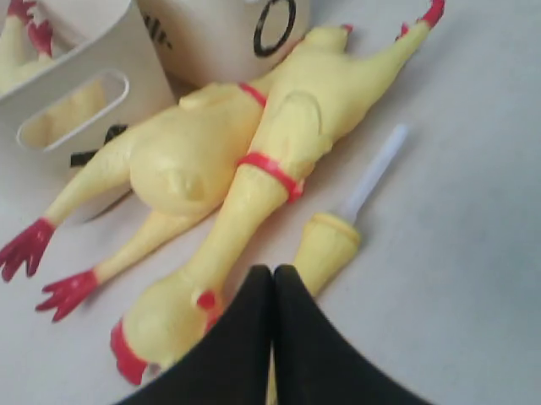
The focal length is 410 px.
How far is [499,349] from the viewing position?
0.254 metres

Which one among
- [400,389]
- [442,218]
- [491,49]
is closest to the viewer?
[400,389]

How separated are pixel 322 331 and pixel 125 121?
266 mm

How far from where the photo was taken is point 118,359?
0.254 meters

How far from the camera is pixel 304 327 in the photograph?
8.3 centimetres

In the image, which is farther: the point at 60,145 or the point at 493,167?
the point at 493,167

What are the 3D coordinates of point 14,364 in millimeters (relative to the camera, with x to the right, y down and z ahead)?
(-179, 127, 294)

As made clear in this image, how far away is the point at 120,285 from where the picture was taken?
0.317 meters

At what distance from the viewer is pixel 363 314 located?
27.8 cm

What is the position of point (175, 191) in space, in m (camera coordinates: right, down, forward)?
(-0.063, 0.005, 0.278)

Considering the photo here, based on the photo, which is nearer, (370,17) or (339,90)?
(339,90)

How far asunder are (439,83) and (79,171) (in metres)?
0.317

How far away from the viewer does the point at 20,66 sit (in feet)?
1.148

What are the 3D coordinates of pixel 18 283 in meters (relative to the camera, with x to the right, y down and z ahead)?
(-0.198, 0.078, 0.331)

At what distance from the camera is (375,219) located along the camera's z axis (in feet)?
1.039

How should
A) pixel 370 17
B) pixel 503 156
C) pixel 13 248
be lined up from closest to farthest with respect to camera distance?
pixel 13 248
pixel 503 156
pixel 370 17

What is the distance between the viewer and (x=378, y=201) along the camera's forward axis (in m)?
0.325

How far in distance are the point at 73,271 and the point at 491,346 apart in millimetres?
299

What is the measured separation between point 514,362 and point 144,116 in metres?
0.297

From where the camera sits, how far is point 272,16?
37.7 cm

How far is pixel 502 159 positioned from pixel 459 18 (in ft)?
0.604

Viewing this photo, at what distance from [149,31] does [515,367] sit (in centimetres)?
37.8
